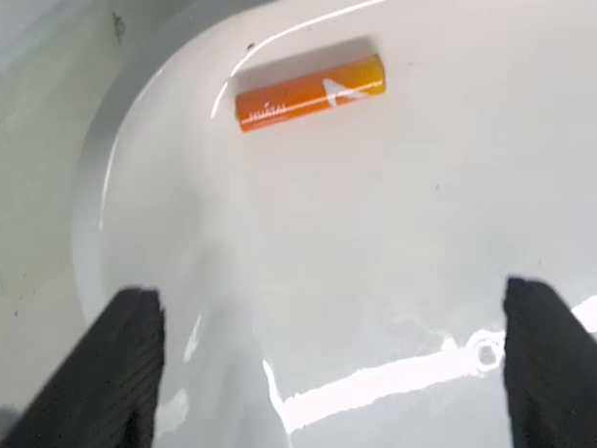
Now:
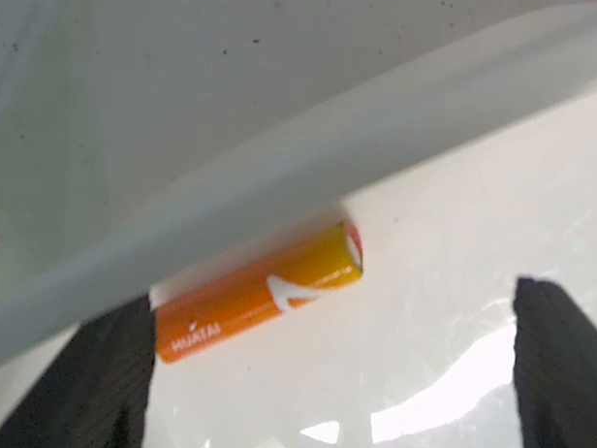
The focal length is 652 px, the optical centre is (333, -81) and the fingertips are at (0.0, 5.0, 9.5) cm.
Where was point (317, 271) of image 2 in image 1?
[357, 80]
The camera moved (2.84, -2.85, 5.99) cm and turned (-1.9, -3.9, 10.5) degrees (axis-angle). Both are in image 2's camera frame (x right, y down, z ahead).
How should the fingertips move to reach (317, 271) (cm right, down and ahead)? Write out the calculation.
In image 1: (357, 80)
Lens distortion: small
With the camera's turn undone = (357, 80) rotated by (1.9, 3.9, -10.5) degrees = (428, 47)
Parallax in y = 47 - 271 = -224 px
Pixels from centre = 47 - (-81) = 128 px
Depth = (focal length * move down - pixels from centre * move ahead) / parallax = (652 * (-2.85) - 128 * 5.99) / (-224) = (-1858.2 - 766.72) / (-224) = -2624.92 / (-224) = 11.7 cm
Right of the camera ~ -0.3 cm
Down from the camera ~ 5.9 cm
From the fingertips = (right, down, depth) - fingertips = (-0.3, 5.9, 11.7) - (0.0, 5.0, 9.5) = (-0.3, 0.9, 2.2) cm
Would closing now pinch that exact spot? no
